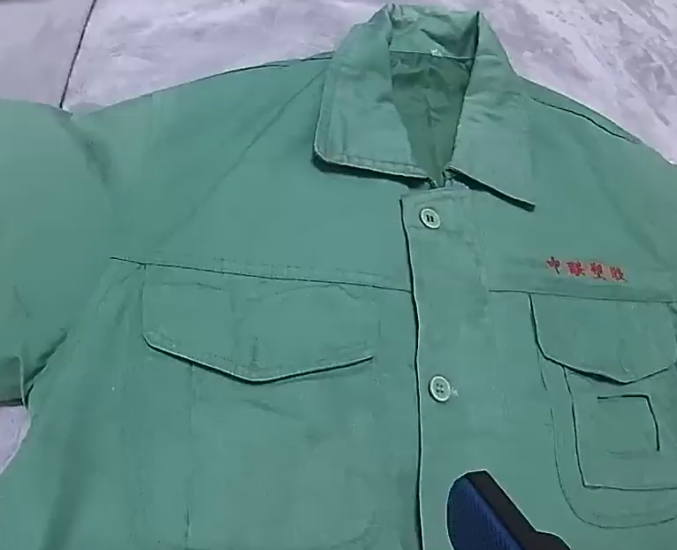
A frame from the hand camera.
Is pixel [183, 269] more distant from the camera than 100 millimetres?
Yes
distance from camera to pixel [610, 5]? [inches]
21 inches
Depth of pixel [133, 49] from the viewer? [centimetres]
37 centimetres
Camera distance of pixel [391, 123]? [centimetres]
37 centimetres
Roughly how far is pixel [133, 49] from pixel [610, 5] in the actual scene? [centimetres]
54 centimetres
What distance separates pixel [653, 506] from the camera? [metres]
0.29 metres
